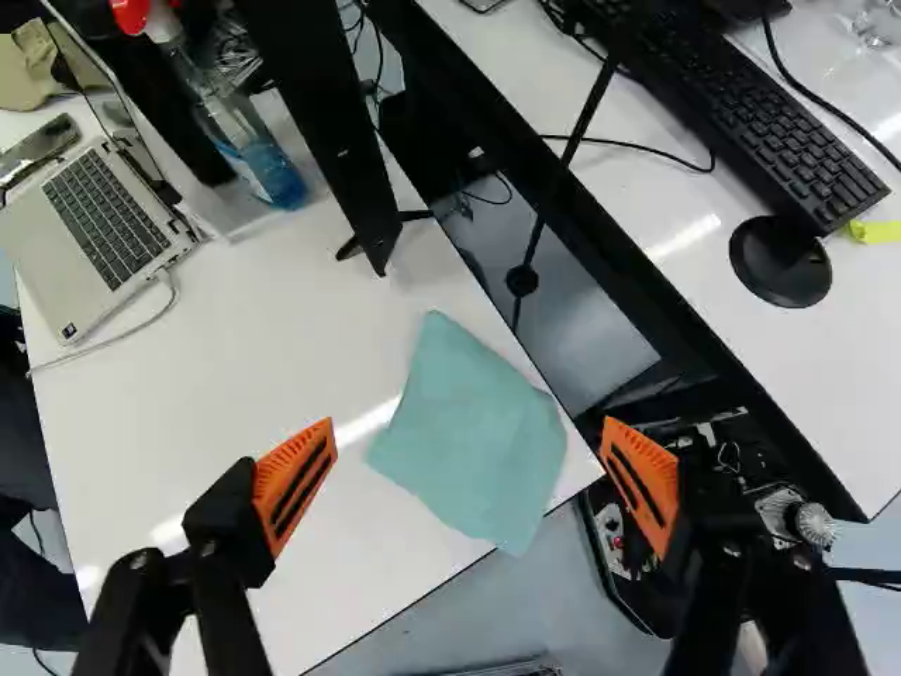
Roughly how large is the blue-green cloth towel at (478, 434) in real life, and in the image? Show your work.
Actual size ≈ 20.3 cm
Endpoints: (401, 401), (559, 469)
Apparent size = sqrt((559 - 401)^2 + (469 - 401)^2) = 172 px
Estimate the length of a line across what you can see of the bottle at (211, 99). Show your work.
Actual size ≈ 5.2 cm
Endpoints: (195, 112), (231, 84)
Apparent size = sqrt((231 - 195)^2 + (112 - 84)^2) = 46 px
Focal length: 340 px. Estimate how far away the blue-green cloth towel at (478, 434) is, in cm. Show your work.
Distance = focal length * actual size / apparent size = 340 * 20.3 / 172 = 40.1 cm
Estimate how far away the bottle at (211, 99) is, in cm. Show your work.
Distance = focal length * actual size / apparent size = 340 * 5.2 / 46 = 38.4 cm
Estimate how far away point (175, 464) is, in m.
0.40
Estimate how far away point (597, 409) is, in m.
1.11
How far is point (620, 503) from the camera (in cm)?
97.8
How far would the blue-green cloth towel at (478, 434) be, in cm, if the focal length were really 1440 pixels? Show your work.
Distance = focal length * actual size / apparent size = 1440 * 20.3 / 172 = 170.0 cm
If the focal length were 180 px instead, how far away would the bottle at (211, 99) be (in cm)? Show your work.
Distance = focal length * actual size / apparent size = 180 * 5.2 / 46 = 20.3 cm
